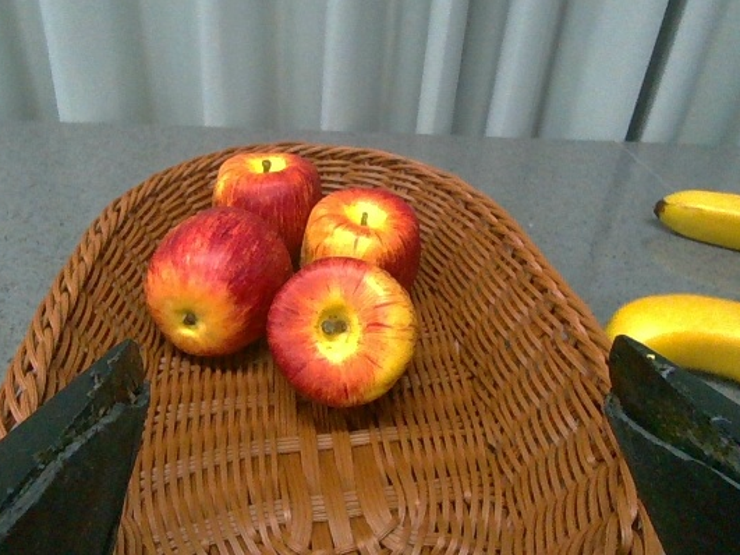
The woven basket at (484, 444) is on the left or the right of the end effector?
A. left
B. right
B
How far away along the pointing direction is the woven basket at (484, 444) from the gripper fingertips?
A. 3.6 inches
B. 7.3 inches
A
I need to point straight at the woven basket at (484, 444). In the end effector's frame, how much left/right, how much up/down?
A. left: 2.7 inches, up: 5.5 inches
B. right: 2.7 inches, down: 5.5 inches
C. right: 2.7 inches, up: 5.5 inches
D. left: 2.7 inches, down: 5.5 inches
B
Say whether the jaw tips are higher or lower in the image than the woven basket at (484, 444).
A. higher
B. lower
A
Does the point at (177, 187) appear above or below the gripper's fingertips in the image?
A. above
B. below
A
